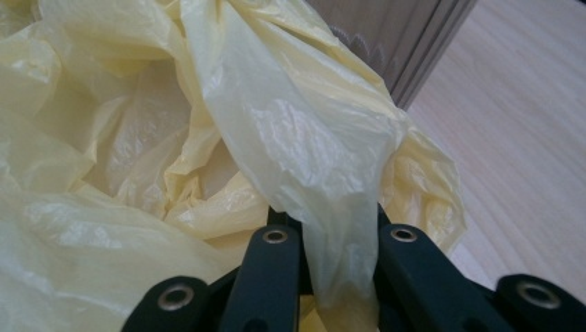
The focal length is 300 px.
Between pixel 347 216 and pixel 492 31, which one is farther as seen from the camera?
pixel 492 31

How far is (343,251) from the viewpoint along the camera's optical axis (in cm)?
7.6

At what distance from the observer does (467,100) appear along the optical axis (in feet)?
0.844

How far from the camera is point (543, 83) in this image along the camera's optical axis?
281 millimetres

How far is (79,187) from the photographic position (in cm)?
17.9

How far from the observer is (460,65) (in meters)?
0.286

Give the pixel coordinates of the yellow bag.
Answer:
(209,139)

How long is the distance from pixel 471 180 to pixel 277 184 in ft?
0.584

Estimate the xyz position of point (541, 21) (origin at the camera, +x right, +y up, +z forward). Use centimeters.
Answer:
(29.5, 17.1, 35.5)

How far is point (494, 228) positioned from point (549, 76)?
0.203 meters

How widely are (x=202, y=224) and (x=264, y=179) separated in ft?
0.315

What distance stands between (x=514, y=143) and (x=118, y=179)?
0.942ft

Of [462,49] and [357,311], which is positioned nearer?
[357,311]

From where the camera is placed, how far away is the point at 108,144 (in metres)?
0.192

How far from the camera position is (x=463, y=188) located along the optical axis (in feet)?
0.663

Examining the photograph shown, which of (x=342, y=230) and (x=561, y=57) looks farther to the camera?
(x=561, y=57)

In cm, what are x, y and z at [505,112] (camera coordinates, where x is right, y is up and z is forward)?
(18.0, 4.5, 25.2)

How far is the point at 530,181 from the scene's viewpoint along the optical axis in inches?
8.32
